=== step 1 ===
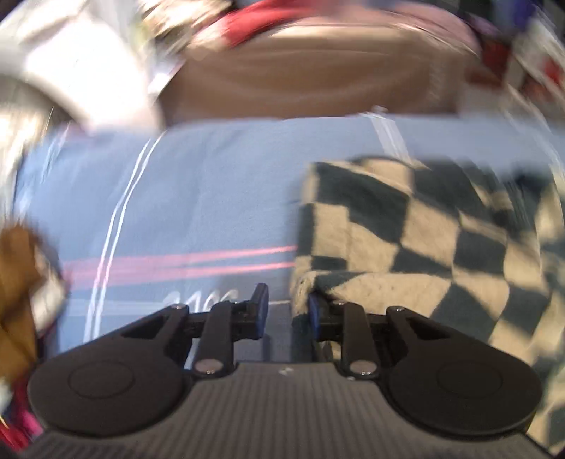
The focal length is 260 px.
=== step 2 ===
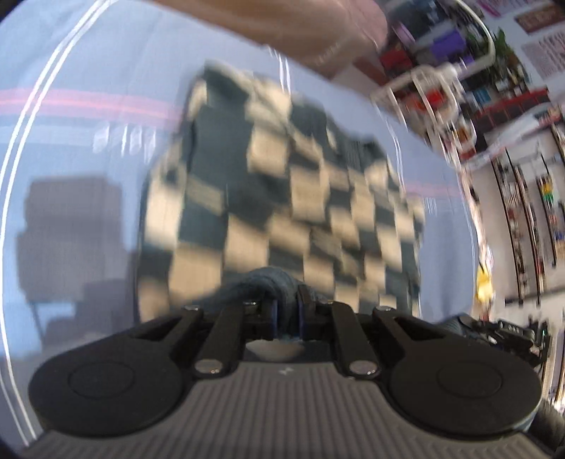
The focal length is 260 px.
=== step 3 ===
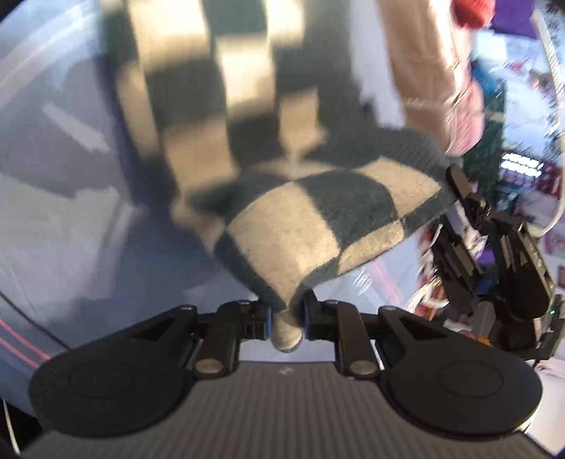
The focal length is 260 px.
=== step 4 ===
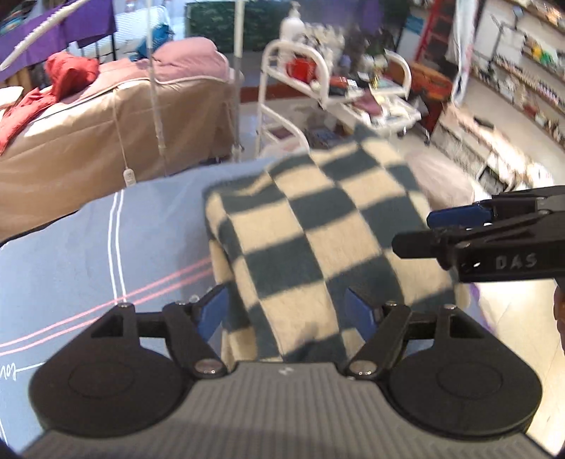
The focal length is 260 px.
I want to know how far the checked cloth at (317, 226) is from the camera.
22.2 cm from the camera.
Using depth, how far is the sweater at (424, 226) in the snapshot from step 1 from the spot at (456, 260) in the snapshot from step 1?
Straight line: 3.8 cm.
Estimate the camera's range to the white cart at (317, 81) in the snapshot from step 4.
It's about 73.6 cm away.
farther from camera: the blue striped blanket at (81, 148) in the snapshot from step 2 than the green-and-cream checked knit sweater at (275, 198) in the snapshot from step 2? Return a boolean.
False
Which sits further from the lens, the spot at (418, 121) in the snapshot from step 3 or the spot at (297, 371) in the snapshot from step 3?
The spot at (418, 121) in the snapshot from step 3 is farther.
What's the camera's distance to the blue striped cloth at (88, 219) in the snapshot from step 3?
About 12.8 cm.
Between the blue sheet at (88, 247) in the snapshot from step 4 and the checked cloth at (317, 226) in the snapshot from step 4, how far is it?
Close to 36.2 cm.
